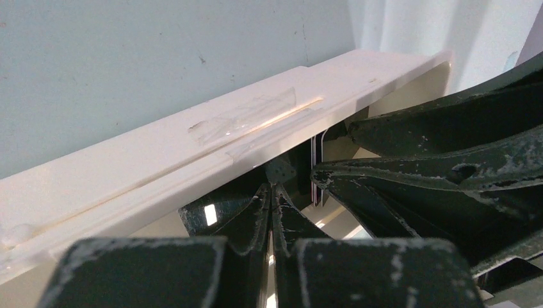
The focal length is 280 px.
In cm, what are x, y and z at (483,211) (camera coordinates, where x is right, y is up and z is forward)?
(7.7, -2.1, 10.0)

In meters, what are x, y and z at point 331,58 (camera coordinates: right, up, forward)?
(0.039, 0.064, 0.184)

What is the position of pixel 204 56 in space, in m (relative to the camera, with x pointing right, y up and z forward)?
(-0.033, 0.047, 0.133)

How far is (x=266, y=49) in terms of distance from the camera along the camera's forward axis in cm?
15.2

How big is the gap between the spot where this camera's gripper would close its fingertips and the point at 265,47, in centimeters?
7.7

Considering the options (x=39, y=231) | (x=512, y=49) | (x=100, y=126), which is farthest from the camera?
(x=512, y=49)

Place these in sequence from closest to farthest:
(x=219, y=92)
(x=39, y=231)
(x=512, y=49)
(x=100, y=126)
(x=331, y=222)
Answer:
(x=39, y=231) < (x=100, y=126) < (x=219, y=92) < (x=331, y=222) < (x=512, y=49)

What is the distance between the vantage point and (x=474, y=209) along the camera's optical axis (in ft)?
0.336

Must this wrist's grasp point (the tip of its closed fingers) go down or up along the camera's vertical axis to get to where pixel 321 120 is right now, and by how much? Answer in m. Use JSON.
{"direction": "up", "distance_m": 0.032}

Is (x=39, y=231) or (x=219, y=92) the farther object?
(x=219, y=92)

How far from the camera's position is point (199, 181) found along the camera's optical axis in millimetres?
83

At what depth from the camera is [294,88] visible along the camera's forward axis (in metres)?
0.139

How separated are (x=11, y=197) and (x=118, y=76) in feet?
0.187

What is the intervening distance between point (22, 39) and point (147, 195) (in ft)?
0.235

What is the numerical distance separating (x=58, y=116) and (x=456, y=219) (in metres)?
0.163

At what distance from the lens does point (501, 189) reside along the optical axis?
87 millimetres

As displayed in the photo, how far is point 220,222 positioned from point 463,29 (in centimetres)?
31.1

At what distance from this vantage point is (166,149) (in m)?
0.105

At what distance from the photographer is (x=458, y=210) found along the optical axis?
107 millimetres

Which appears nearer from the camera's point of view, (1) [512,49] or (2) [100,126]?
(2) [100,126]

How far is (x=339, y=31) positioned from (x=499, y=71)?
0.366 meters

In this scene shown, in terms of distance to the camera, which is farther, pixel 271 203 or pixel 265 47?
pixel 265 47

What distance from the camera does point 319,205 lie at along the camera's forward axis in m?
0.178

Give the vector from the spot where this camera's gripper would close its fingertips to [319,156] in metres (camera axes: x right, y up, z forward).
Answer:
(0.027, 0.018, 0.007)

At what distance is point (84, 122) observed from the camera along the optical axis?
114 millimetres

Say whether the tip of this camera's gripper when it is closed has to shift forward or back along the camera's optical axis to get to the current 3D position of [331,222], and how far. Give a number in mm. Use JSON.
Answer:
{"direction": "forward", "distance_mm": 27}

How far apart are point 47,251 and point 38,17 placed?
7.9 cm
